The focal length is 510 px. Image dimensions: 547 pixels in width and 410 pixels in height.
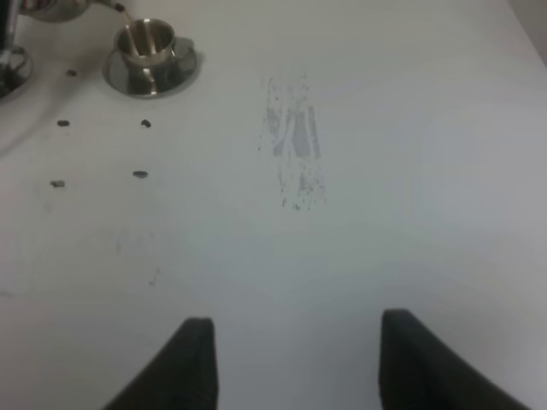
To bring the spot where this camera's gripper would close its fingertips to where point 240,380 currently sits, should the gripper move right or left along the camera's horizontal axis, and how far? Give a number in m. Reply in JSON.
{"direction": "left", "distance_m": 0.026}

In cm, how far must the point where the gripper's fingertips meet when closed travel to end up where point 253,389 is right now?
24.0

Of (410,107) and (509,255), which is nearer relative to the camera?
(509,255)

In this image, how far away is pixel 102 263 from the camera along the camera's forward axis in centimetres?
40.2

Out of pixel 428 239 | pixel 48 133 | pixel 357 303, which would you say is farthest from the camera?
pixel 48 133

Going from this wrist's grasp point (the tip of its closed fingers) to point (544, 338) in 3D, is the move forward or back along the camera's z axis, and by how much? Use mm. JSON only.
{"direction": "back", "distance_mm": 22}

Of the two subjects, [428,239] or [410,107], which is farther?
[410,107]

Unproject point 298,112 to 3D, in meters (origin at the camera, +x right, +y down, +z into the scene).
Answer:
(0.026, -0.092, 0.491)

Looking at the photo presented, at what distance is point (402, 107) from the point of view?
1.605 ft

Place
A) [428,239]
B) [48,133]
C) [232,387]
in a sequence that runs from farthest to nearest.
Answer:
[48,133] > [428,239] > [232,387]

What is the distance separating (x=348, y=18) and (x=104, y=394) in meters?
0.54

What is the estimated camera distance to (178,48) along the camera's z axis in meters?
0.52

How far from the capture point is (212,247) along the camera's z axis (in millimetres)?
407

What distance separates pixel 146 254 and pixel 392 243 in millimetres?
193

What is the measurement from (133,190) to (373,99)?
0.24 m

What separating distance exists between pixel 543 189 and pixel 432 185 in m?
0.09

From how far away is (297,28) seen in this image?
22.24 inches

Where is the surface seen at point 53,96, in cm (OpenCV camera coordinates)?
(-21.6, -11.0, 51.4)

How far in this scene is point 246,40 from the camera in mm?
556

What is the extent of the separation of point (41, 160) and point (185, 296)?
198 mm

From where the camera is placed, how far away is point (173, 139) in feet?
1.56

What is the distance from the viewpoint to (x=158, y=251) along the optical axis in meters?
0.41

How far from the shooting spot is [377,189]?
43.4cm

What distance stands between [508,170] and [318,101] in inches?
7.13

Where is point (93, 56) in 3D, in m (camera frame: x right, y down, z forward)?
(-0.188, -0.160, 0.548)

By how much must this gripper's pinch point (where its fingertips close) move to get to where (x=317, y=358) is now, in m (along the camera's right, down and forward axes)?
(0.026, 0.072, 0.233)

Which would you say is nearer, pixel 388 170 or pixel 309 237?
pixel 309 237
